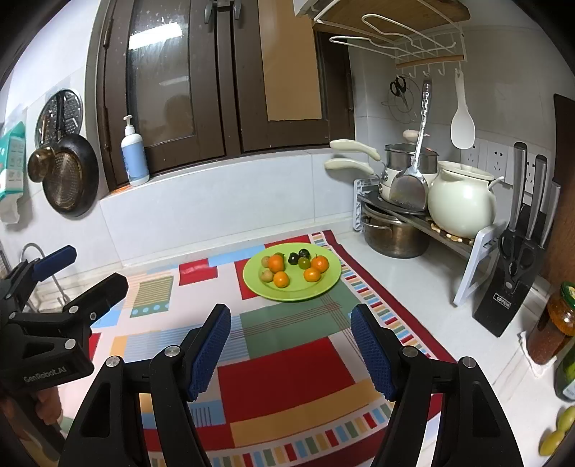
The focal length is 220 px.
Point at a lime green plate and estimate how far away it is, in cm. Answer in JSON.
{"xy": [324, 284], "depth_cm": 44.7}
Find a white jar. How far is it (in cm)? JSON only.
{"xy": [460, 202], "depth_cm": 30.1}
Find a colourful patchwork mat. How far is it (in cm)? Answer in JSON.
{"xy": [287, 366], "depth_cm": 30.3}
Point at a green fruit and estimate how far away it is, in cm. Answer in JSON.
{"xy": [304, 264], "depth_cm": 50.9}
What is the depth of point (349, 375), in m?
0.28
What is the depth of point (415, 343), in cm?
30.5
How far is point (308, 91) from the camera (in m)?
0.54
